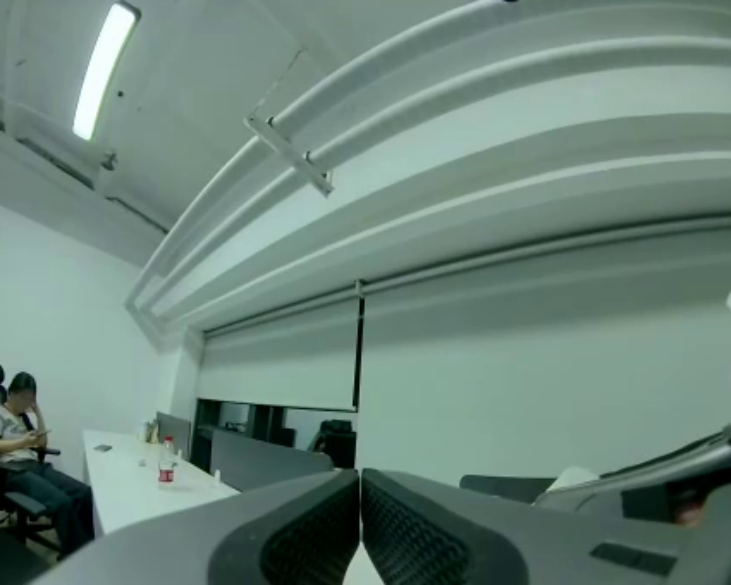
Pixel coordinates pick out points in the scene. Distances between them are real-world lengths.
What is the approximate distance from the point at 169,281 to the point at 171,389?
94.8cm

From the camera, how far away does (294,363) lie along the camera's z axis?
4.589 feet

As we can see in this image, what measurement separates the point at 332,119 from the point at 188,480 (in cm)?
232.3

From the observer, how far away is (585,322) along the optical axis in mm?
734

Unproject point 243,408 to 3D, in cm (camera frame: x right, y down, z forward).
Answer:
(-100.2, 92.2, 185.0)

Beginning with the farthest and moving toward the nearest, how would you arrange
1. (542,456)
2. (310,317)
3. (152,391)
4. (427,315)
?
1. (152,391)
2. (310,317)
3. (427,315)
4. (542,456)

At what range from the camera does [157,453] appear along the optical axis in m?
1.24

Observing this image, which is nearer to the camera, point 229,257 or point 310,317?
point 310,317

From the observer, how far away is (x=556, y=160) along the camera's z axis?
826 millimetres

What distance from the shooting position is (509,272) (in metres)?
0.96

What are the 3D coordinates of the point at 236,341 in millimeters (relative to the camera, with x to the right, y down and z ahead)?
(-996, 356, 1850)

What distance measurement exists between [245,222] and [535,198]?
4.193 ft

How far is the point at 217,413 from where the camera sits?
6.485 feet

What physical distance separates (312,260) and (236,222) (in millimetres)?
449

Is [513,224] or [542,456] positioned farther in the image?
[513,224]

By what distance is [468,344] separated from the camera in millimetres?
931

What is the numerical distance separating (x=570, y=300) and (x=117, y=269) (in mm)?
3747

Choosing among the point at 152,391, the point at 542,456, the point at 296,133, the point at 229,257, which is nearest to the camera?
the point at 542,456

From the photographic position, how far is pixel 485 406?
2.619ft

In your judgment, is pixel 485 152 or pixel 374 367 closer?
pixel 485 152

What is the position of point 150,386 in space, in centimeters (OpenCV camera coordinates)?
(-230.6, 91.5, 216.3)

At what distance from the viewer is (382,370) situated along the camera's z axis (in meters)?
1.08

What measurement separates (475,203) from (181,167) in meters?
2.81
